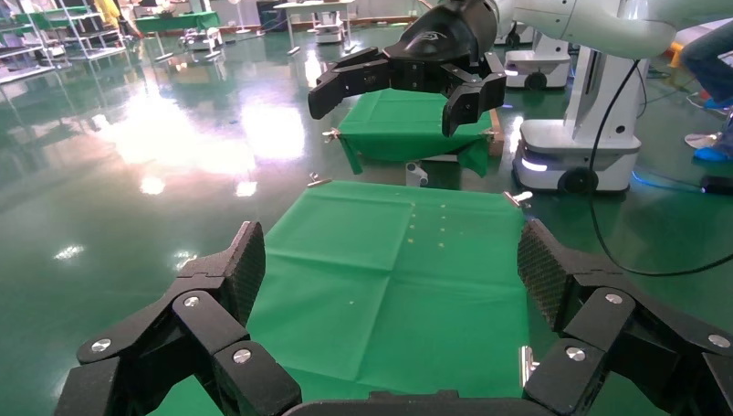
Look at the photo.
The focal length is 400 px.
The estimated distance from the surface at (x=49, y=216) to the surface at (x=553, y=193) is 118.2 inches.
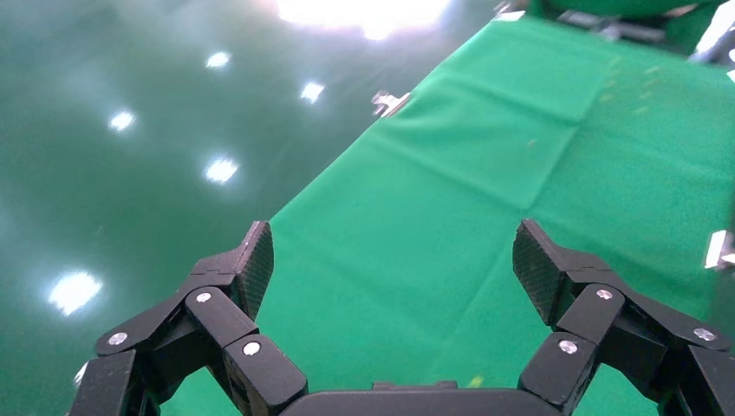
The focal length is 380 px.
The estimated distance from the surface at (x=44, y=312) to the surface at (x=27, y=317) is 0.8 inches.
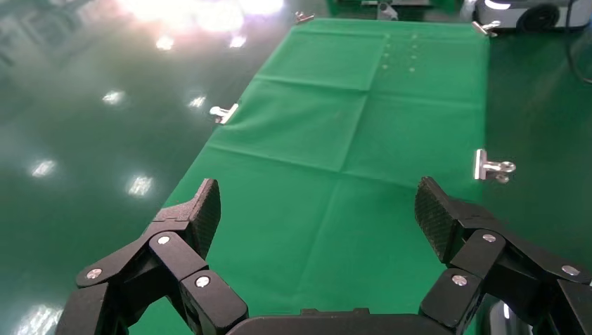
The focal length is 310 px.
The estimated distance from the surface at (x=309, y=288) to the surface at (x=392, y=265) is 5.7 inches.
